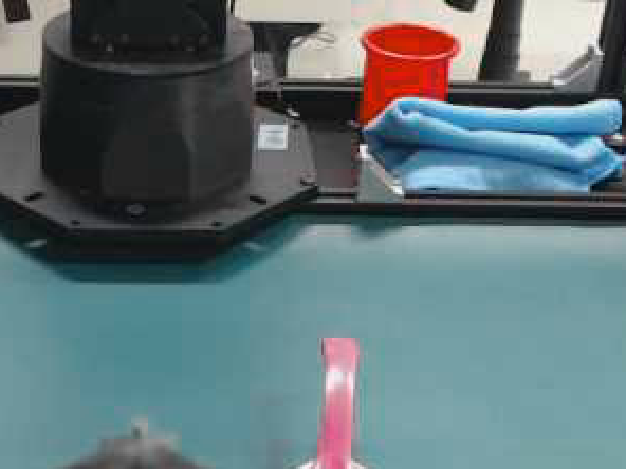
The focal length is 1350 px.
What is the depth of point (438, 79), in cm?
90.3
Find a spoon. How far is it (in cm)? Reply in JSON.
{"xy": [337, 467], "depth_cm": 55.6}
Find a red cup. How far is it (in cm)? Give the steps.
Pixel: (407, 64)
Endpoints: (365, 71), (449, 76)
Size in the image = √((449 - 365)² + (76 - 71)²) = 84 px
Real size ≈ 5.6 cm
Depth = focal length · real size / size in the image = 1350 · 5.6 / 84 = 90.0 cm
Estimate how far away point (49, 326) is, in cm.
72.7
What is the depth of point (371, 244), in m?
0.811
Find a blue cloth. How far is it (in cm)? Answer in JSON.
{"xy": [498, 144], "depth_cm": 86.1}
